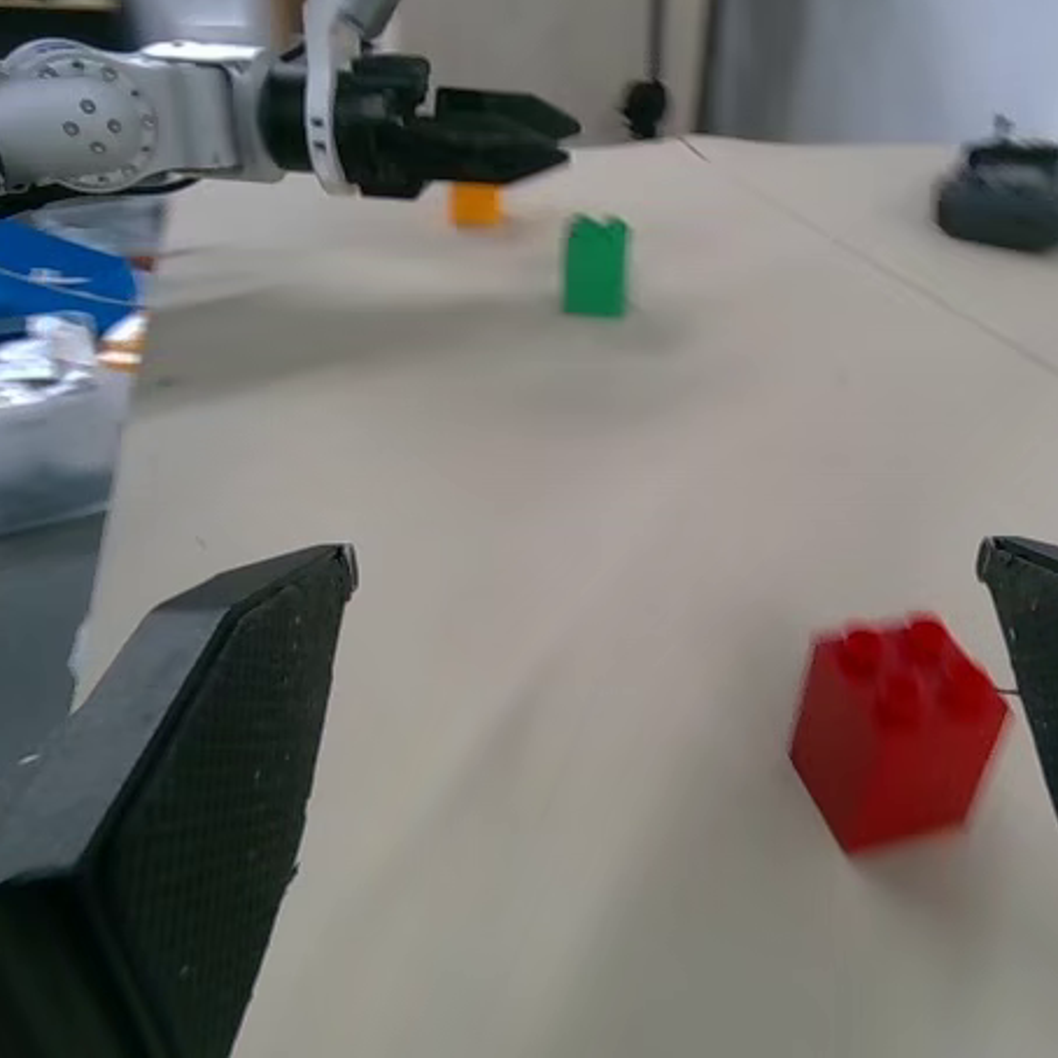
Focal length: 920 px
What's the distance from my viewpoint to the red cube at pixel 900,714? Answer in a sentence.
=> The camera is separated from the red cube at pixel 900,714 by 18.6 cm.
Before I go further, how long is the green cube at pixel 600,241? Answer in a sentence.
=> The maximum extent of the green cube at pixel 600,241 is roughly 4.5 cm.
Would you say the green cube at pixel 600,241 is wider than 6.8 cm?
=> no
